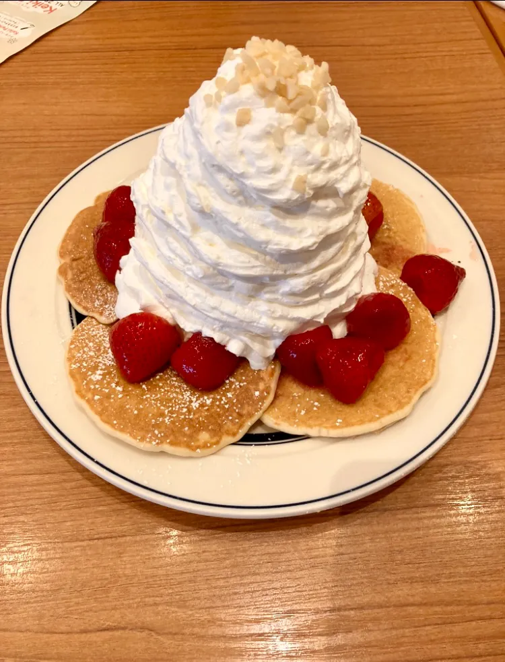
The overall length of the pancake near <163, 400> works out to 9.9 cm.
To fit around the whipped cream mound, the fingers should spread 11.1 cm.
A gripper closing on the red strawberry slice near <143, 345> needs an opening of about 3.3 cm.
